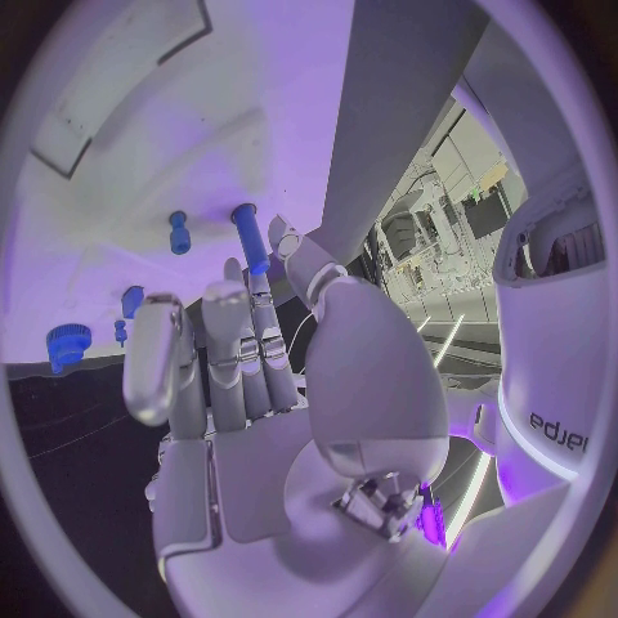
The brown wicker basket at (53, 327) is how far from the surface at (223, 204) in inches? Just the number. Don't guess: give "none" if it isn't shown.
none
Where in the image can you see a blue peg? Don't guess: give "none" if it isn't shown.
(251, 241)
